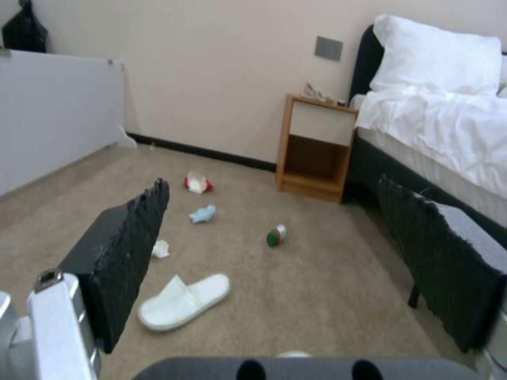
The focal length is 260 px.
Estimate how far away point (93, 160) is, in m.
1.471
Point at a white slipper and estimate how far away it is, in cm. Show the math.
Position in the image: (180, 302)
Edges: (143, 323), (220, 274)
Span in the image = sqrt((220 - 143)^2 + (323 - 274)^2) = 91 px
Real span: about 24.8 cm
Distance from the camera = focal length * real span / span in the image = 260 * 24.8 / 91 = 70.9 cm
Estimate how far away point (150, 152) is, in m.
1.761
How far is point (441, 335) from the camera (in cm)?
82.3
